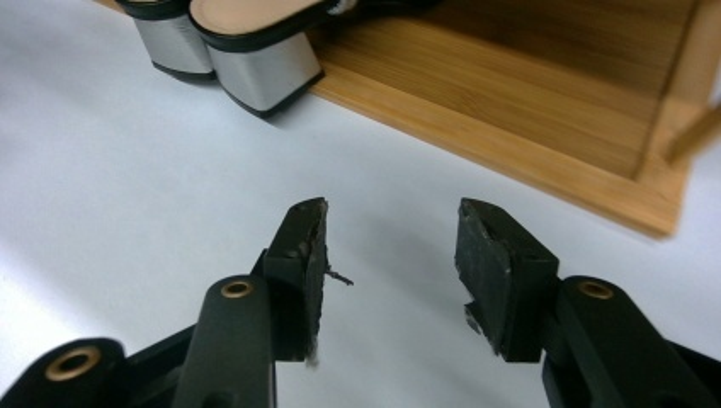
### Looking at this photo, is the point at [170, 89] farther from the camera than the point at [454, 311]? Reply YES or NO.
YES.

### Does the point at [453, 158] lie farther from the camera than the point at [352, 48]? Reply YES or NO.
NO.

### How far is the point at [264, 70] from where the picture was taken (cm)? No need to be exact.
19

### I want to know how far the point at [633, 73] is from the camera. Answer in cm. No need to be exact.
21

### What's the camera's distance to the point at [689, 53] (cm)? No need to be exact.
21

